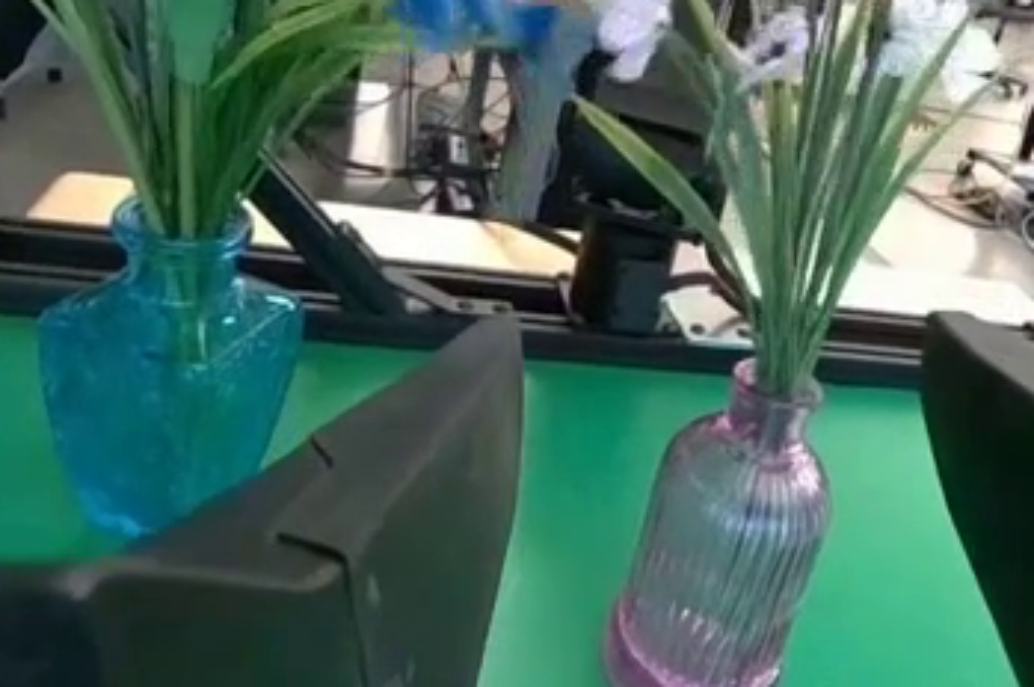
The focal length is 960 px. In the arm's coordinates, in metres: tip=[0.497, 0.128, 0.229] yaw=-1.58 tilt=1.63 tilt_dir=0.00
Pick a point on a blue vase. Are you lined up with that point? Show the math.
Blue vase: pixel (167, 386)
Spot straight below the gripper: below the picture
Gap right in the picture ≈ -0.140 m
Gap up in the picture ≈ 0.192 m
Picture right, in the arm's axes = (cos(yaw), sin(yaw)) = (cos(-1.58), sin(-1.58)) = (-0.009, -1.000)
Picture up, in the arm's axes = (-sin(yaw), cos(yaw)) = (1.000, -0.009)
Move = gap right × picture right + gap up × picture up = -0.140 × (-0.009, -1.000) + 0.192 × (1.000, -0.009) = (0.193, 0.138) m
Goal = tip + move = (0.497, 0.128) + (0.193, 0.138) = (0.690, 0.266) m
Distance to move = √(0.193² + 0.138²) = 0.237 m
Lined up (within 0.02 m)? 0.237 ≥ 0.02, so no
